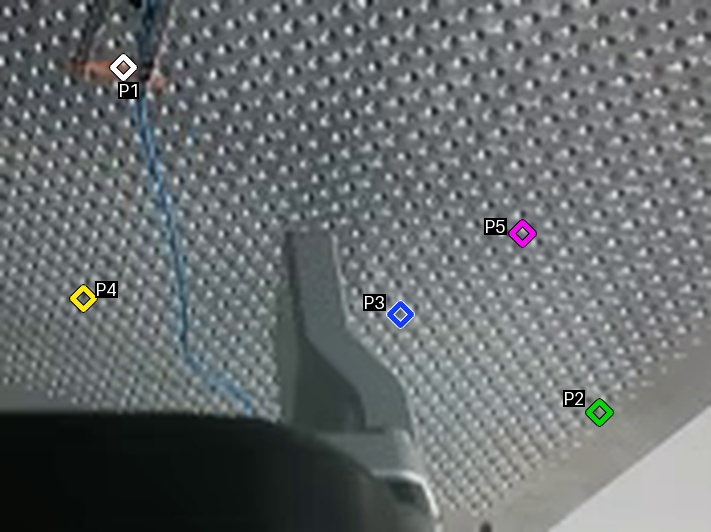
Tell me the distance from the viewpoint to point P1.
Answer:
The camera is 69.7 centimetres from point P1.
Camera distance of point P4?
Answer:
I'd estimate 89.1 centimetres.
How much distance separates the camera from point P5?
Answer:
Somewhere near 78.0 centimetres.
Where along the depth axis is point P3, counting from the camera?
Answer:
It's 86.6 centimetres away.
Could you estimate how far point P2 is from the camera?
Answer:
I'd say 93.6 centimetres.
